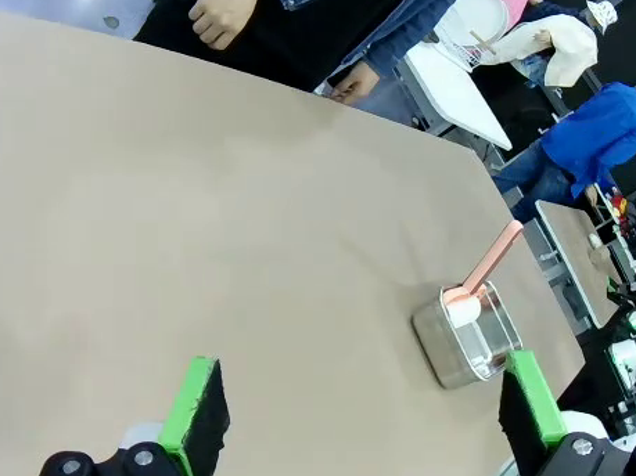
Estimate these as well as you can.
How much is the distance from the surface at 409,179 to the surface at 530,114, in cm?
461.9 cm.
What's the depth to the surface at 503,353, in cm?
68.0 cm.
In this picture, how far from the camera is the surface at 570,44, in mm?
2854 mm.
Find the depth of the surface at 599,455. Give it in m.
0.092 m.
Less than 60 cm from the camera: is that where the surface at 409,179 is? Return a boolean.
False
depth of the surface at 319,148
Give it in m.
0.669 m.
